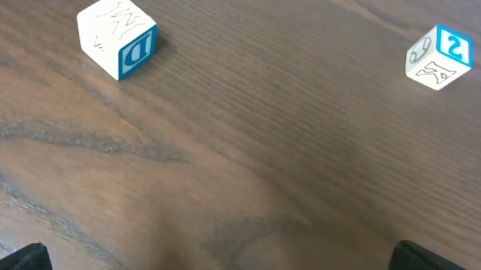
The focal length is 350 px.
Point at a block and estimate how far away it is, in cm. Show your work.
Pixel: (117, 29)
Edge pixels: (89, 6), (145, 62)
Size in pixels = √((145 - 89)² + (62 - 6)²) = 79 px
Actual size ≈ 4.2 cm
Depth = focal length · actual size / size in pixels = 350 · 4.2 / 79 = 18.6 cm
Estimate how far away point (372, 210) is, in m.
0.208
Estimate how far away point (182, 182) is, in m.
0.187
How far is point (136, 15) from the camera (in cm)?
18.1
